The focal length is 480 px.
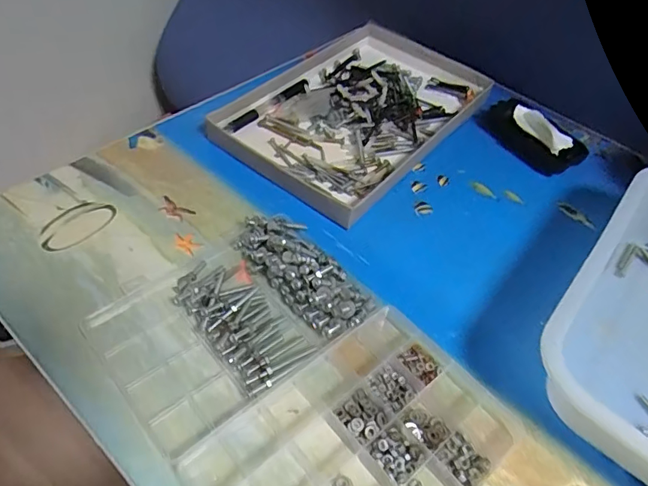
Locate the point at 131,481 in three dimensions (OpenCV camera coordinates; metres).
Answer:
(-0.116, 0.144, 0.289)

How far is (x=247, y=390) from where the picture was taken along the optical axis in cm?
32.7

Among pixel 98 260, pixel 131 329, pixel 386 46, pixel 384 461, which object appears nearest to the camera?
pixel 384 461

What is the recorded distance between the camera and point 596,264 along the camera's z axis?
35.3 centimetres

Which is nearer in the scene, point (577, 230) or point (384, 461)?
point (384, 461)

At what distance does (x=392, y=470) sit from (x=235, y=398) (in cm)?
11.2

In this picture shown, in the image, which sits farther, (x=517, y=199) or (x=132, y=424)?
(x=517, y=199)

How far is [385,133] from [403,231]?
0.419 feet

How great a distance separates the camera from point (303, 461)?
311mm

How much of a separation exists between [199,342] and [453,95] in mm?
431

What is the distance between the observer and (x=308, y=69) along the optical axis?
56.4cm

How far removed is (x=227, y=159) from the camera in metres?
0.473

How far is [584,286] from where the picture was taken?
34.1cm

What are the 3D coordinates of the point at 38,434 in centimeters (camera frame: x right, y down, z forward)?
(-45.4, 30.4, 76.2)

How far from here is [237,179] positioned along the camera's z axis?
46.1 centimetres

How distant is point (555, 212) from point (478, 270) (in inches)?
4.82

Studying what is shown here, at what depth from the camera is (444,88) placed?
0.599 metres

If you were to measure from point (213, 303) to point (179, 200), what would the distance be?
0.423 ft

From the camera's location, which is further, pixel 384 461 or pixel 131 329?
pixel 131 329

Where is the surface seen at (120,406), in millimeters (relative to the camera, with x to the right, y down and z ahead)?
(-133, 107, 313)

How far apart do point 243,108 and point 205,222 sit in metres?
0.147

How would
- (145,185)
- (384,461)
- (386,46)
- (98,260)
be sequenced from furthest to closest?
(386,46)
(145,185)
(98,260)
(384,461)

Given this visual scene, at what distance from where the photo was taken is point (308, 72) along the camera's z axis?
22.22 inches
